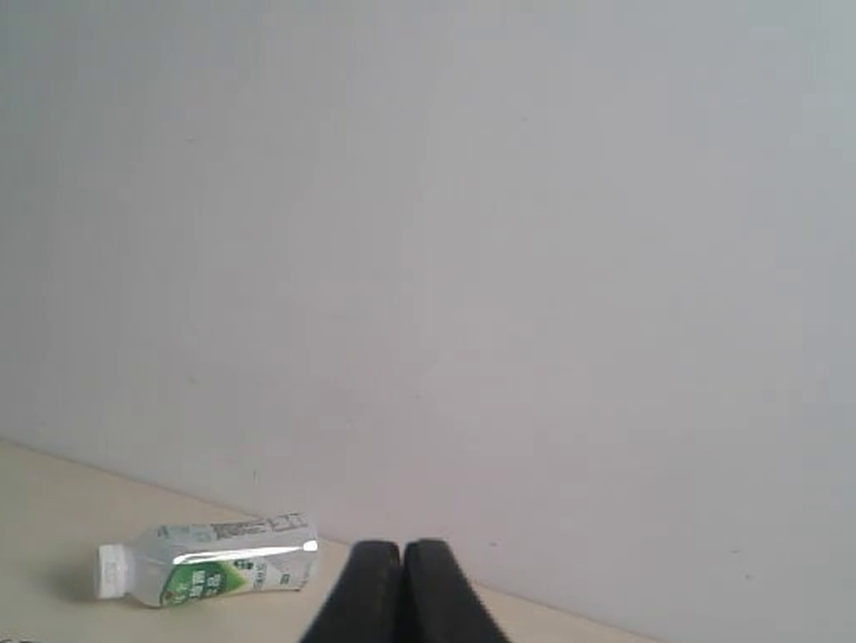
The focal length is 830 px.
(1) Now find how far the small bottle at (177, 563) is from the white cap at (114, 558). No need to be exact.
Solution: Around 0.05 metres
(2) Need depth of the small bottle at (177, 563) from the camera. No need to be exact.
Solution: Around 0.64 metres
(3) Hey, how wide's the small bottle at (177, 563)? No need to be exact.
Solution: Around 0.06 metres
